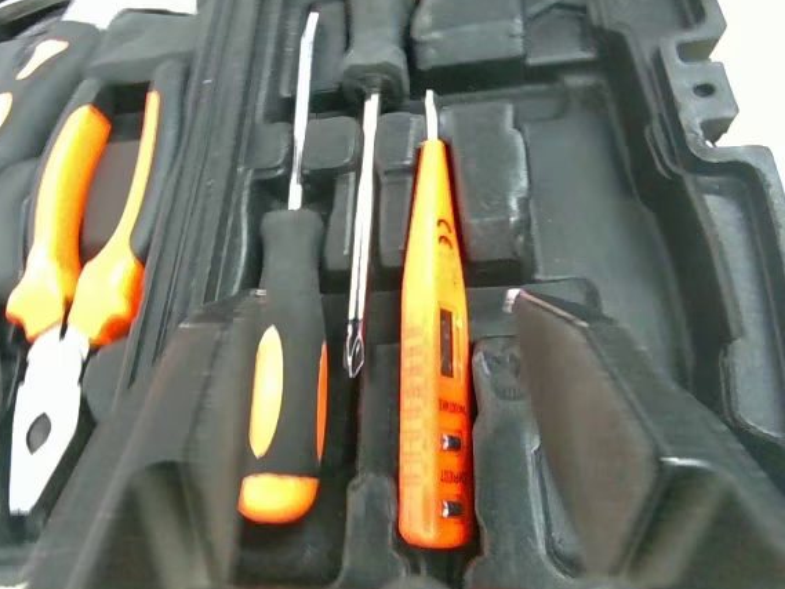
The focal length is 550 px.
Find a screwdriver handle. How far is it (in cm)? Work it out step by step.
Position in the image: (290, 399)
Opposite edges: (278, 522), (302, 210)
Apparent span = sqrt((302 - 278)**2 + (522 - 210)**2) = 313 px
Actual span ~ 8.1 cm
Depth = focal length * actual span / apparent span = 550 * 8.1 / 313 = 14.2 cm
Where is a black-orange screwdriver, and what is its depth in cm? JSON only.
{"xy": [433, 422], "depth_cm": 11.6}
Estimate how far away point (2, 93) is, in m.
0.203
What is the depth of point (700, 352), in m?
0.127
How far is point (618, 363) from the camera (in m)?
0.096
